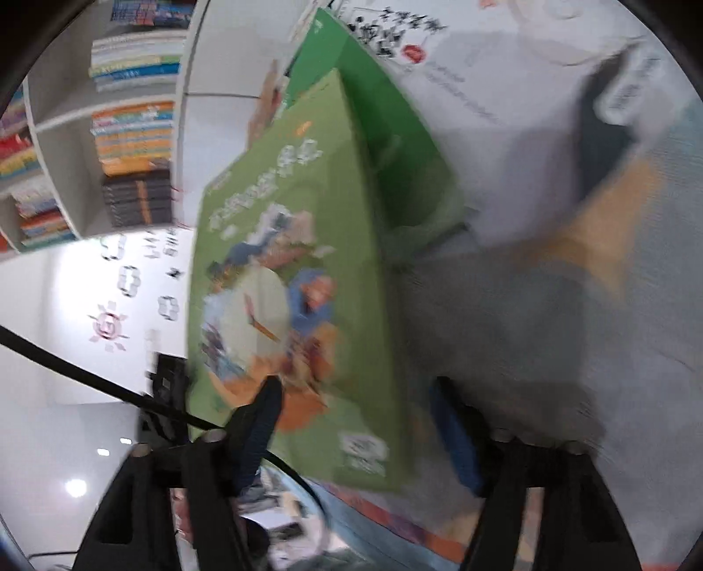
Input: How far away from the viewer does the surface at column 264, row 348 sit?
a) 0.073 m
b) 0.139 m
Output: b
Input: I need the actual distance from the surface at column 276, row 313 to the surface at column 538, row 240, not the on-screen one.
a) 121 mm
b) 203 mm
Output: a
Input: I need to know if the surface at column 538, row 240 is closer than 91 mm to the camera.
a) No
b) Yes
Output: b
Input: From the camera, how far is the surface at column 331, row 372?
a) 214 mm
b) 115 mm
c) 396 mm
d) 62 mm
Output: b
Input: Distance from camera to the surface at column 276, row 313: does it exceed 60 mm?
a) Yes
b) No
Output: a
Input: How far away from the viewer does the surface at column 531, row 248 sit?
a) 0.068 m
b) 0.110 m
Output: a
